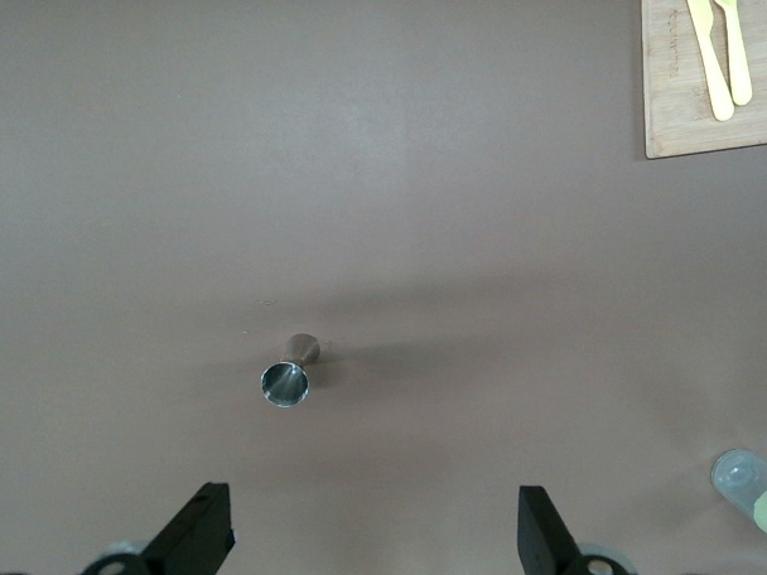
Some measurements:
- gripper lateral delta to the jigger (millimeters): 119 to the left
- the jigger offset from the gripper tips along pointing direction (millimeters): 341
